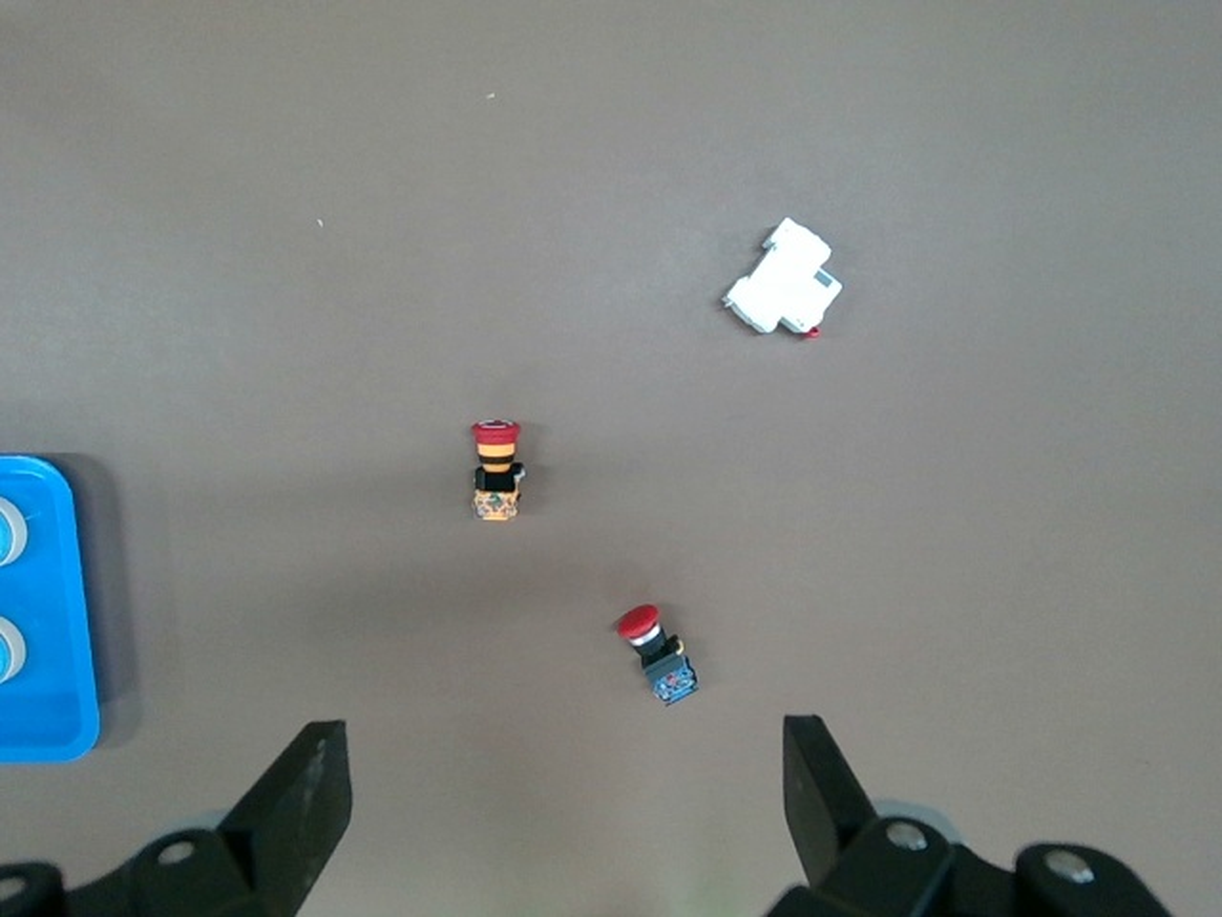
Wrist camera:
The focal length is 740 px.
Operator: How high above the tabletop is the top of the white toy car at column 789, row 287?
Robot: ~1.3in
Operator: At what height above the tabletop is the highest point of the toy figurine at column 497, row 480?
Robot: ~1.2in
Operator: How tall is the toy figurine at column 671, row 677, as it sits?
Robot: ~1.3in
